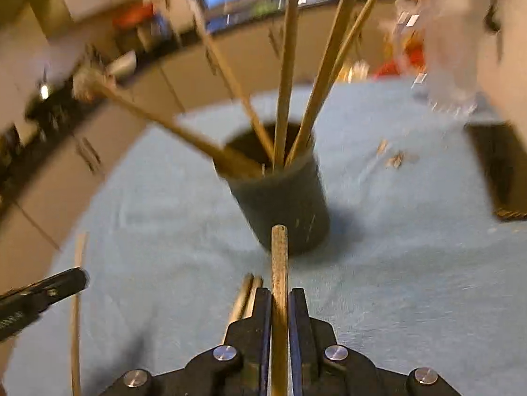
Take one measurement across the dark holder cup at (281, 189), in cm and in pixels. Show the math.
Physical span: about 6.7 cm
Endpoints: (235, 199), (320, 182)
Span in pixels = sqrt((320 - 235)^2 + (199 - 182)^2) = 87 px
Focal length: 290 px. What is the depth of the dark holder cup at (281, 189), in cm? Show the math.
Depth = focal length * physical span / span in pixels = 290 * 6.7 / 87 = 22.3 cm
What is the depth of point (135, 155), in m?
0.537
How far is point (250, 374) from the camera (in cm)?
7.4
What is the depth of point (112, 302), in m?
0.285
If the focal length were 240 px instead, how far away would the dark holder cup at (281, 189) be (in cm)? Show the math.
Depth = focal length * physical span / span in pixels = 240 * 6.7 / 87 = 18.5 cm
